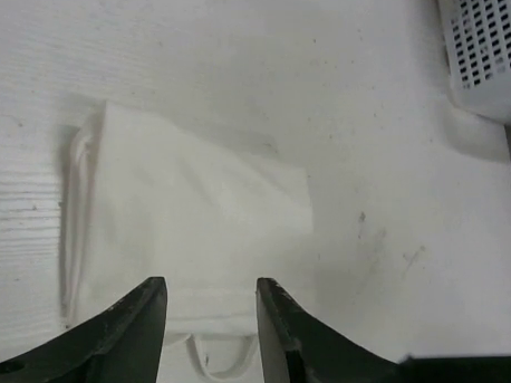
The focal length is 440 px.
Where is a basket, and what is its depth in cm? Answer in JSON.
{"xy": [502, 79], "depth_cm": 46.5}
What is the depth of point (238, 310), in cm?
27.5
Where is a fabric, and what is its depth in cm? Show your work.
Location: (170, 204)
Edges: (182, 336), (199, 136)
Size in pixels = √((199 − 182)² + (336 − 136)²) = 201 px
True size ≈ 11.5 cm
Depth = focal length × true size / size in pixels = 440 × 11.5 / 201 = 25.2 cm
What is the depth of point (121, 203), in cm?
22.4
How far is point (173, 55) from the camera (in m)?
0.28
